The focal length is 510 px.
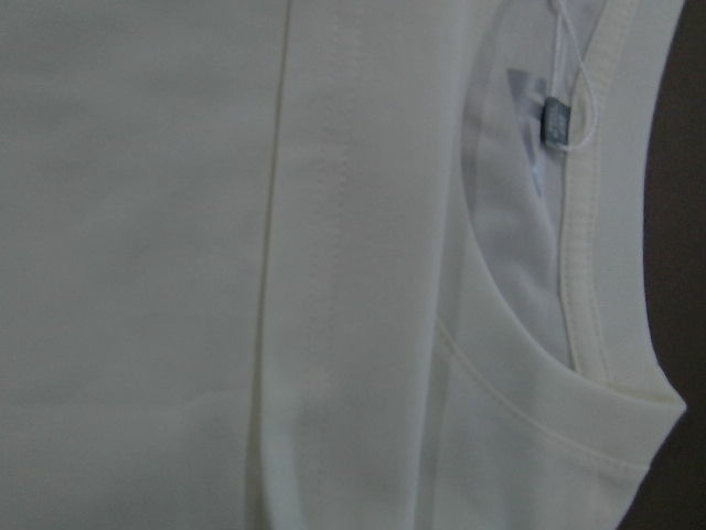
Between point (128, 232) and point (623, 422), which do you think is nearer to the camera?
point (128, 232)

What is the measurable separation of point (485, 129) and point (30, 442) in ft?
0.513

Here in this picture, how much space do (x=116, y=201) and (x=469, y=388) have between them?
11.5 cm

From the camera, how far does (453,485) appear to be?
0.156 m

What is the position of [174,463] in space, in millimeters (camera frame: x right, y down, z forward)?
(-50, 56, 143)

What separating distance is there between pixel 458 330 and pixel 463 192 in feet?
0.137

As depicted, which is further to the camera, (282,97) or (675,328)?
(675,328)

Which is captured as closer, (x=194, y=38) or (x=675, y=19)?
(x=194, y=38)

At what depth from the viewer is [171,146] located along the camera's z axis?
14.1 centimetres

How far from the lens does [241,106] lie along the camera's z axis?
14.3 cm

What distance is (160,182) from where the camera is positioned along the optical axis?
141mm

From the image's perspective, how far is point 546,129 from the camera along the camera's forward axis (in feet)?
0.516

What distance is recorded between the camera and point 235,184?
144 millimetres

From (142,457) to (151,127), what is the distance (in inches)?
3.60

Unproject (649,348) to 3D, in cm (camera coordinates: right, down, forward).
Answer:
(9.5, 2.7, 16.5)

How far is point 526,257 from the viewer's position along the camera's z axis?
15.7 cm

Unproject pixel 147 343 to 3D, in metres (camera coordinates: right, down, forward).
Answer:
(-0.058, 0.022, 0.142)

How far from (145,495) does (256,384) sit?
0.141 ft

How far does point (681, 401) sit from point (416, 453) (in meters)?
0.088

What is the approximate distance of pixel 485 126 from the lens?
0.155 m

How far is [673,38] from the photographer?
0.539ft
